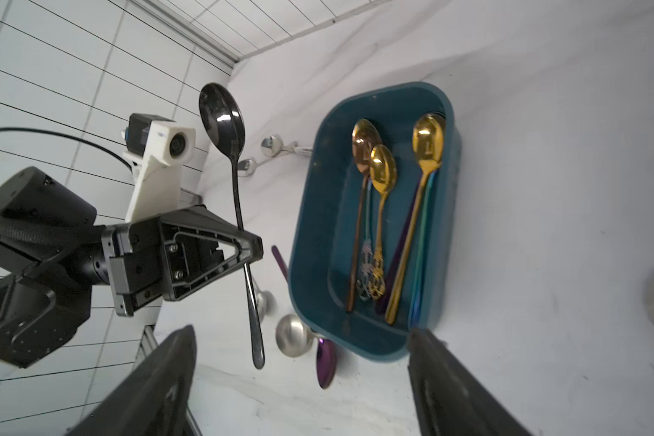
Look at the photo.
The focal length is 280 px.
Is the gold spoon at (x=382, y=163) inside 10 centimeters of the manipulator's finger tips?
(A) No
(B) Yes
(A) No
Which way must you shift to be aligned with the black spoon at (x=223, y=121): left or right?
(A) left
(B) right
(A) left
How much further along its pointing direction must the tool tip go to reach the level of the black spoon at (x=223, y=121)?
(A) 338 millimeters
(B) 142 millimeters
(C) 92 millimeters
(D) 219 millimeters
(B) 142 millimeters
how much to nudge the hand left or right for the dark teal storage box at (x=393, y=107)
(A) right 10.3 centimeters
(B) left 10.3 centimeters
(A) right 10.3 centimeters
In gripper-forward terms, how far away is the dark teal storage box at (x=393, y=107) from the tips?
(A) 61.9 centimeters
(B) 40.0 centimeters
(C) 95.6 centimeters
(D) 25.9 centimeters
(D) 25.9 centimeters
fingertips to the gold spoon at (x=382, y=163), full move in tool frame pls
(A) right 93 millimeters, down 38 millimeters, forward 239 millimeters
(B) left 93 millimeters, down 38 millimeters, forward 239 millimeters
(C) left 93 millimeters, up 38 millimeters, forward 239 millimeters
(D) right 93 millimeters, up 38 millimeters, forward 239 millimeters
(A) right 93 millimeters, down 38 millimeters, forward 239 millimeters
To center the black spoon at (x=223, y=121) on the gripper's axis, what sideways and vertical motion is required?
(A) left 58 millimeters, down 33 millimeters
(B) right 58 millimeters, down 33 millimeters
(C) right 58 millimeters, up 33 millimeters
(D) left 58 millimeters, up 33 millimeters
(D) left 58 millimeters, up 33 millimeters
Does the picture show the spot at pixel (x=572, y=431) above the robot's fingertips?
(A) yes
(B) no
(B) no
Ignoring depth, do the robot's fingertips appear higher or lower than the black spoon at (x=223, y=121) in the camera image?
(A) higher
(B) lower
(B) lower
